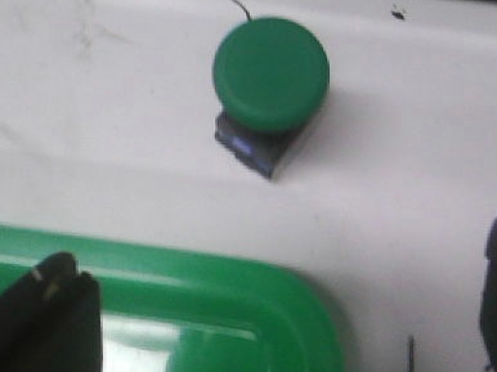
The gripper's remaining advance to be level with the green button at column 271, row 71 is 0.099 metres.
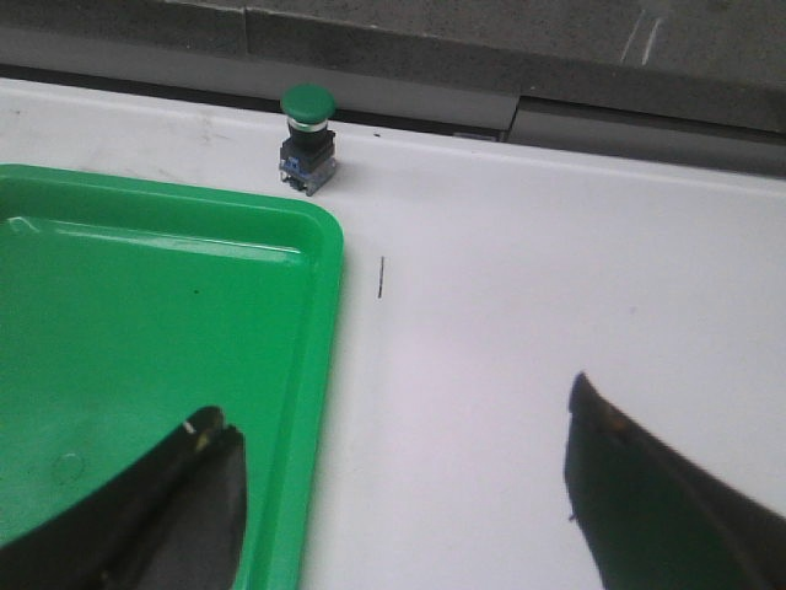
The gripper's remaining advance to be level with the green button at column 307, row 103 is 0.345 metres.
